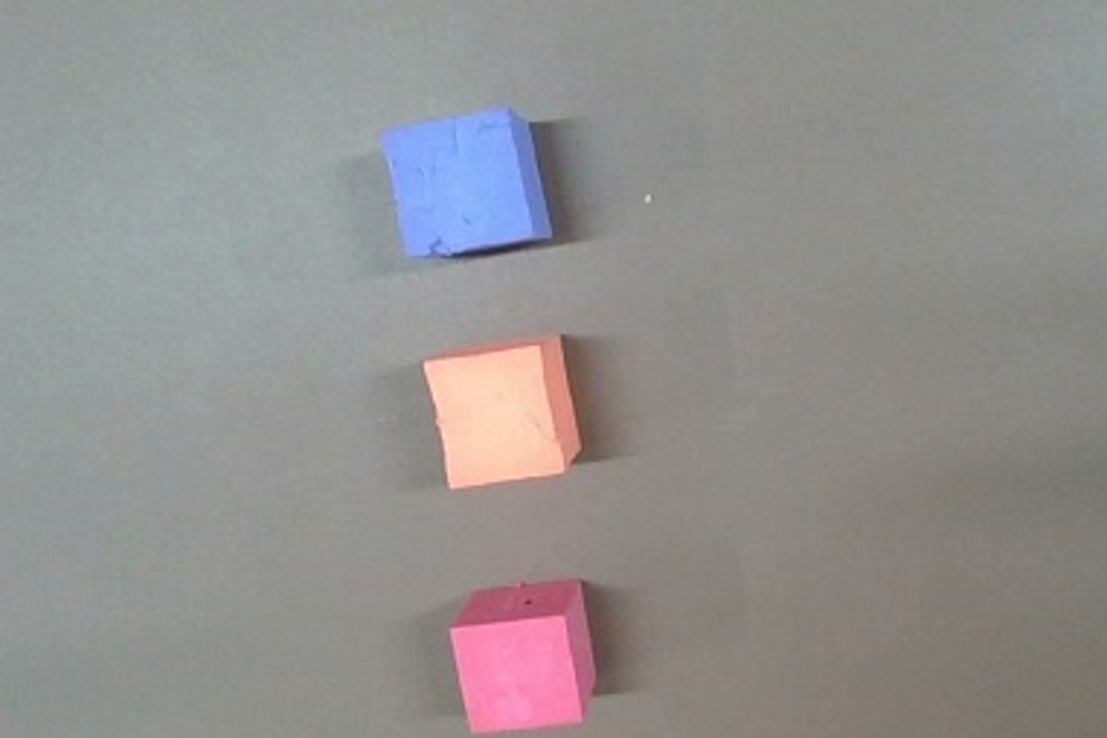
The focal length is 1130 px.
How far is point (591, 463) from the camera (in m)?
0.608
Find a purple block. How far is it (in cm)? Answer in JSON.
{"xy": [466, 178], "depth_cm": 51.9}
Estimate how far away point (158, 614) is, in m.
0.631
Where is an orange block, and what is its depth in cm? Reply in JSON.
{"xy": [501, 396], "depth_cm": 53.8}
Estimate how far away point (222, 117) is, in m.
0.567
